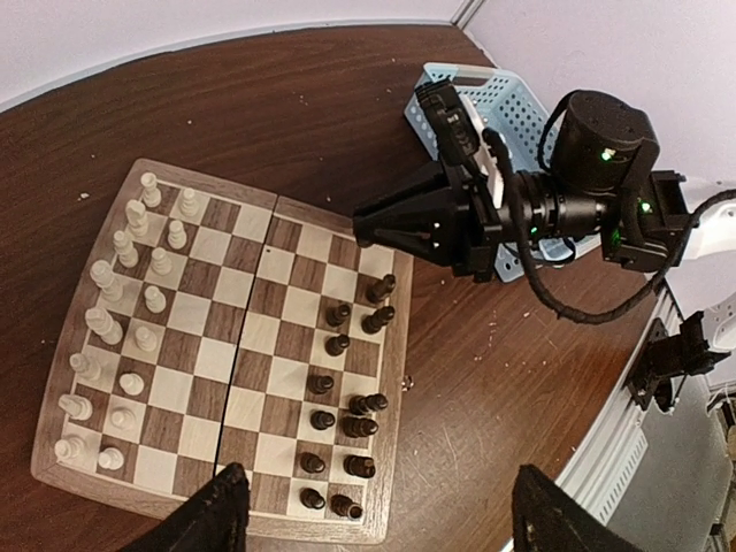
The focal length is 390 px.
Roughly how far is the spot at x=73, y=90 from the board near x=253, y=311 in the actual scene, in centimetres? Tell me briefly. The straight-line distance between the spot at x=73, y=90 and the board near x=253, y=311 is 35.5 cm.
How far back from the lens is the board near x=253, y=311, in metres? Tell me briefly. In this image, the depth of the board near x=253, y=311 is roughly 0.300 m.
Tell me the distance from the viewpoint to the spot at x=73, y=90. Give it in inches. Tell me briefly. Looking through the camera, the spot at x=73, y=90 is about 12.3 in away.
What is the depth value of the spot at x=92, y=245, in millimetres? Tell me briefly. The range from the camera to the spot at x=92, y=245 is 280 mm.
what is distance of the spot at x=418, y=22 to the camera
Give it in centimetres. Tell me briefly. The spot at x=418, y=22 is at a depth of 63.2 cm.
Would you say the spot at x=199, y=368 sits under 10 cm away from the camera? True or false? False
